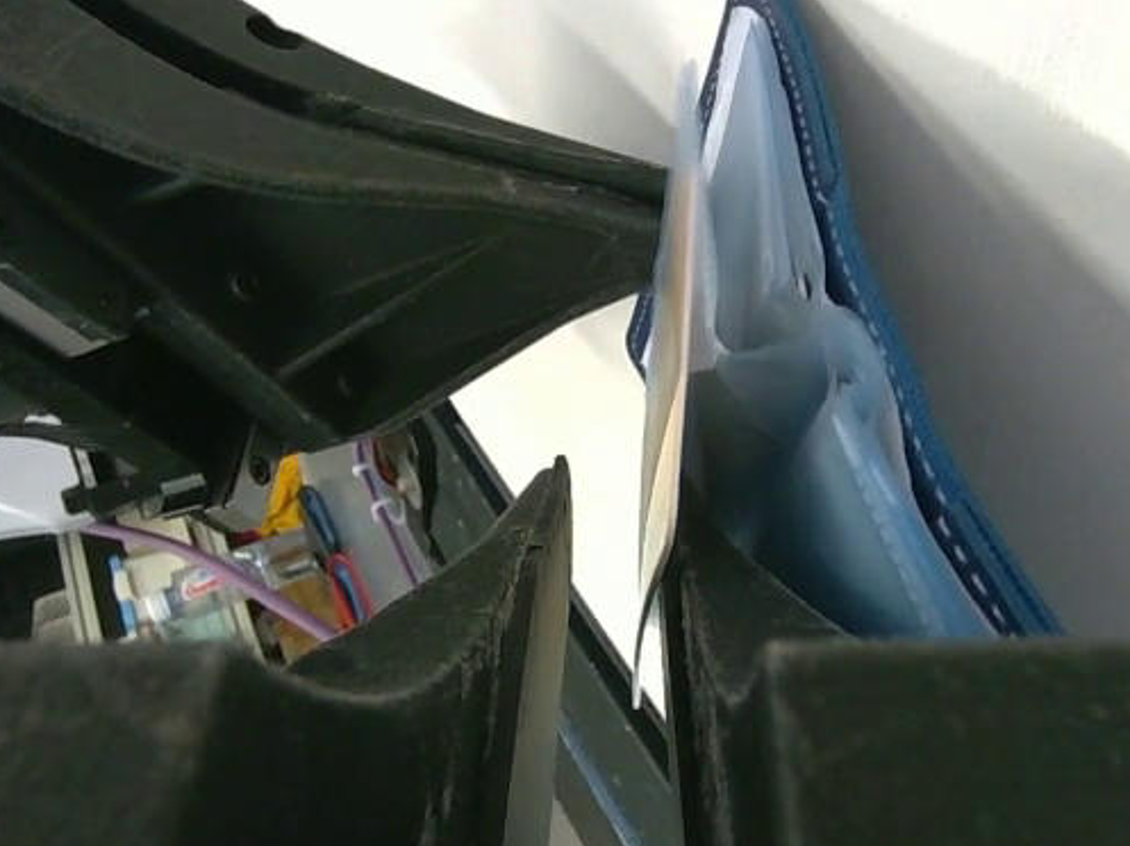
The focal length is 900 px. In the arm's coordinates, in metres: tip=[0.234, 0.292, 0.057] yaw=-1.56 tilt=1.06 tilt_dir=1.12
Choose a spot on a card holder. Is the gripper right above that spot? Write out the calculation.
Card holder: pixel (817, 460)
Where the gripper would land: (808, 416)
Gap right in the image ≈ 0.041 m
Gap up in the image ≈ 0.026 m (as if seen from straight overhead; perspective puts the point's pixel below the landing spot)
Image right, in the arm's axes = (cos(yaw), sin(yaw)) = (cos(-1.56), sin(-1.56)) = (0.011, -1.000)
Image up, in the arm's axes = (-sin(yaw), cos(yaw)) = (1.000, 0.011)
Move = gap right × image right + gap up × image up = 0.041 × (0.011, -1.000) + 0.026 × (1.000, 0.011) = (0.026, -0.041) m
New position = tip + move = (0.234, 0.292) + (0.026, -0.041) = (0.260, 0.251) m
Distance to move = √(0.026² + (-0.041)²) = 0.049 m
Lined up (within 0.02 m)? 0.049 ≥ 0.02, so no
